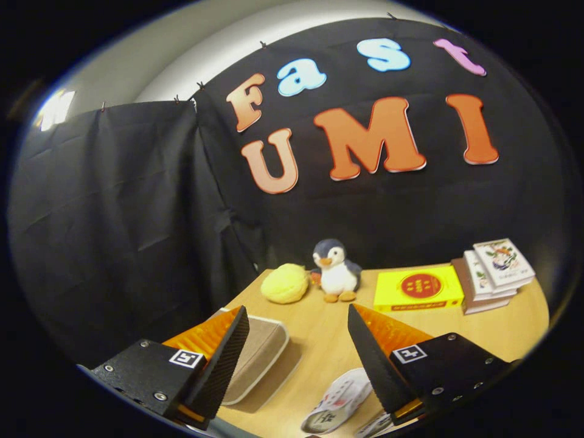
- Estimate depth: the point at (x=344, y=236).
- 33.0 inches.
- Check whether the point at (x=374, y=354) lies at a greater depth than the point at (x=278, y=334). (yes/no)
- No.
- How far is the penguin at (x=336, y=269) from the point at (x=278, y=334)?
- 12.7 inches.
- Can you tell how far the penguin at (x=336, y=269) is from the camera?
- 23.7 inches.
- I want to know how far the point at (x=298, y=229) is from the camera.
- 38.0 inches.
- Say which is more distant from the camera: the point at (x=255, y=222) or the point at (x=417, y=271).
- The point at (x=255, y=222).
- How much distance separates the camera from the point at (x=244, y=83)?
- 32.0 inches.
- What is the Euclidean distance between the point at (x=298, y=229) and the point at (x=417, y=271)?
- 23.1 inches.
